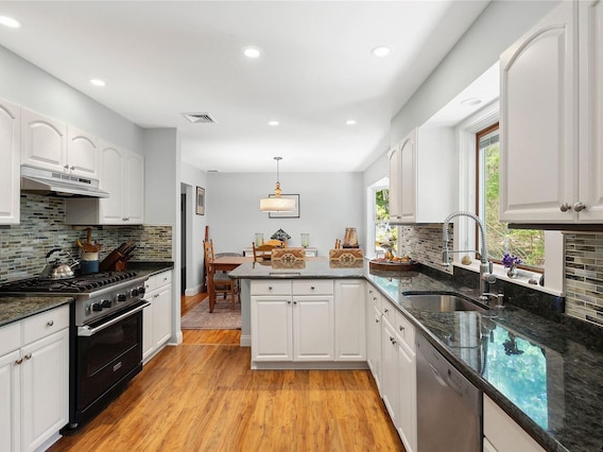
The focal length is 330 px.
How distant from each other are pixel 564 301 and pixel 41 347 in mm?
2715

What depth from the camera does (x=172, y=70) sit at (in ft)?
7.96

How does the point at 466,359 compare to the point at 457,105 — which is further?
the point at 457,105

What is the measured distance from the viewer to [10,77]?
7.15 ft

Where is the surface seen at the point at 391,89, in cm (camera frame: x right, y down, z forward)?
(74, -113, 276)

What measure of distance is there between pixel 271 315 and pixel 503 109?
239 centimetres

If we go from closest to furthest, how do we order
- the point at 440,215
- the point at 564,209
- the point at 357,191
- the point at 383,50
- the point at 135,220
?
the point at 564,209 → the point at 383,50 → the point at 440,215 → the point at 135,220 → the point at 357,191

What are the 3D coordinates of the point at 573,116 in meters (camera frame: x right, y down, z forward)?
(0.81, -0.33, 1.00)

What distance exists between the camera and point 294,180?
730 cm

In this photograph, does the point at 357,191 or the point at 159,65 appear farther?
the point at 357,191

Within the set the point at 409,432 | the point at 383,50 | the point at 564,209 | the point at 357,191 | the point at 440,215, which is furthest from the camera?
the point at 357,191

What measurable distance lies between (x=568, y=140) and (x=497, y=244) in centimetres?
144

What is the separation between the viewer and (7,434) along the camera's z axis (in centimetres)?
170

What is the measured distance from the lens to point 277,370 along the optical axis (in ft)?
10.2

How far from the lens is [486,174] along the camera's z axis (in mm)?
2451

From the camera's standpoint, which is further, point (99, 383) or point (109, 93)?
point (109, 93)

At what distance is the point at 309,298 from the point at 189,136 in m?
2.61

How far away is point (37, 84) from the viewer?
7.85ft

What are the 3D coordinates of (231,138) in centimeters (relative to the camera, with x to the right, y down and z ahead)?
(-91, -114, 435)

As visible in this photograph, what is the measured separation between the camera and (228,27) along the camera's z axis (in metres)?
1.90

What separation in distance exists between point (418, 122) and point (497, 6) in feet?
3.70

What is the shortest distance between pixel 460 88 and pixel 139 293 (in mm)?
2877

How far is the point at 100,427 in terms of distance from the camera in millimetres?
2243
